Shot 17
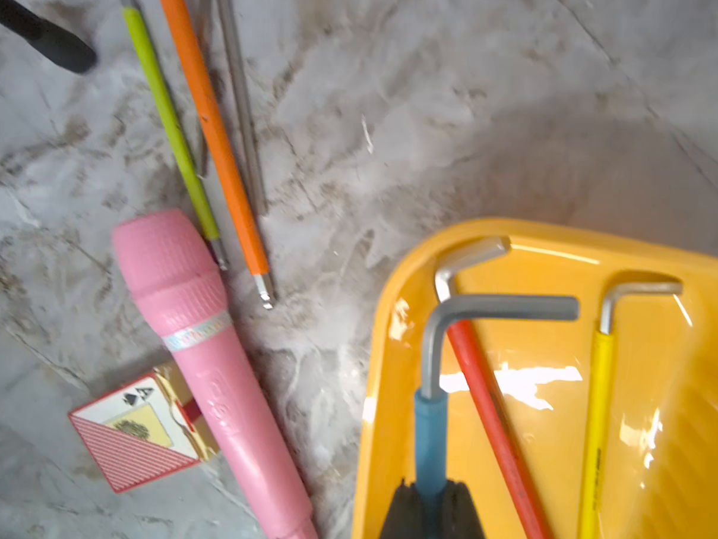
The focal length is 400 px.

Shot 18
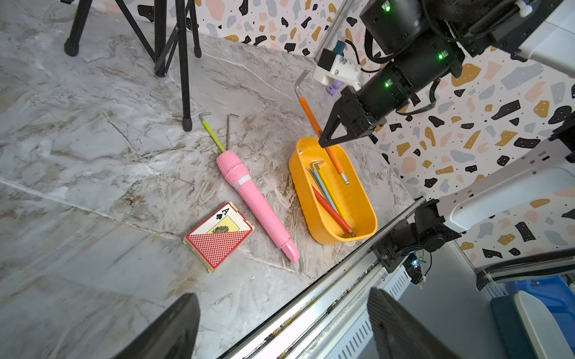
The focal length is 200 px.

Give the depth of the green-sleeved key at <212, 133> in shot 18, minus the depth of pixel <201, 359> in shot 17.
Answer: 17.5 cm
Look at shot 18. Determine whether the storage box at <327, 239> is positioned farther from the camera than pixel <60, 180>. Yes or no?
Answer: yes
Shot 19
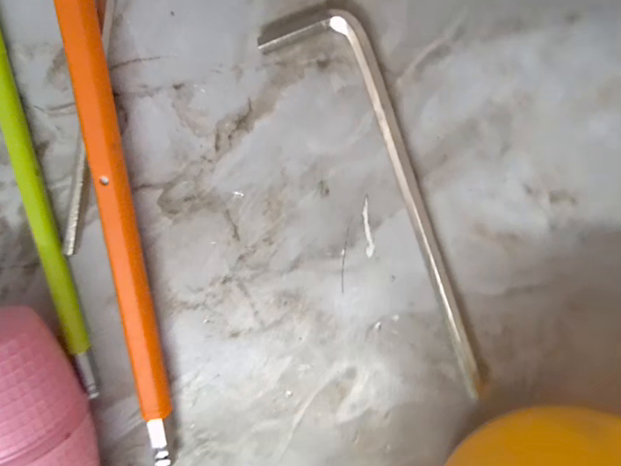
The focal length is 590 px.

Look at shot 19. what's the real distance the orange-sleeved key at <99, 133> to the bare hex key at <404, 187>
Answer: roughly 9.7 cm
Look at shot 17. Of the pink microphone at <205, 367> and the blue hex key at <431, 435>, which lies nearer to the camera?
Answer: the blue hex key
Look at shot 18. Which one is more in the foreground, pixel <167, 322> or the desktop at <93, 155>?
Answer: pixel <167, 322>
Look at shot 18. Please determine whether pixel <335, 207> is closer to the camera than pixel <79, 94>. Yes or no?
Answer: no
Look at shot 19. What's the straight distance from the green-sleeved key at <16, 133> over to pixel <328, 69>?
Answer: roughly 10.5 cm
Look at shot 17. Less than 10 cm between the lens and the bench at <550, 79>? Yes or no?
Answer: no
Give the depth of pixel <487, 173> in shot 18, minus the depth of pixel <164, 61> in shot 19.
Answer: 43.5 cm
